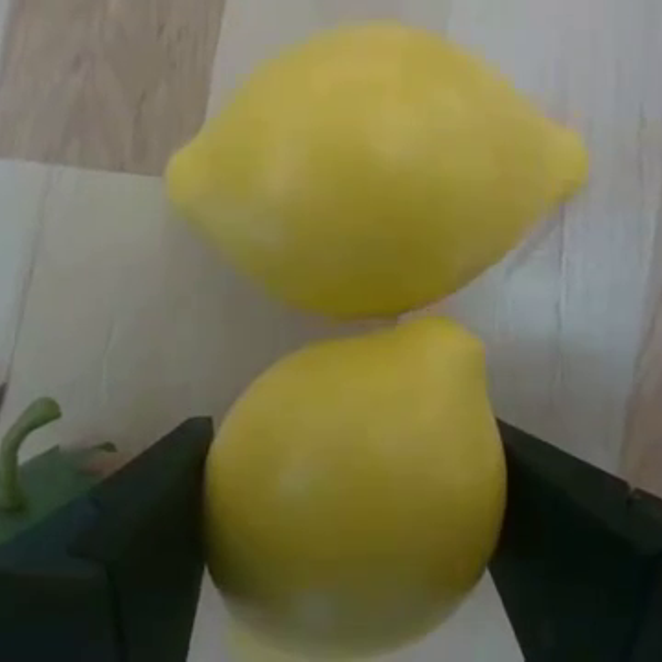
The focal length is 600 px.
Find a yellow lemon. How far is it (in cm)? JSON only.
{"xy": [353, 482], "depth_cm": 7.3}
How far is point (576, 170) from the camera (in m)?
0.092
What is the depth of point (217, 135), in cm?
8.5
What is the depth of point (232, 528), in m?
0.079
